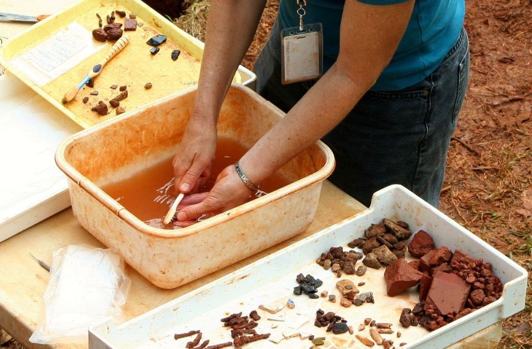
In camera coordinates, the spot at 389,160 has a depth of 2.0 m.
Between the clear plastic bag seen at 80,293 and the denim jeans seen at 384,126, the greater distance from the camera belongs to the denim jeans.
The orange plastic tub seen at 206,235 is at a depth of 1.7 m.
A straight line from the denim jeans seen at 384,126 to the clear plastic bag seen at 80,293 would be 0.6 m long.
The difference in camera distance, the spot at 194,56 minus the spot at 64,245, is 0.5 m.
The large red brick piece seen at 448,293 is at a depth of 1.7 m.
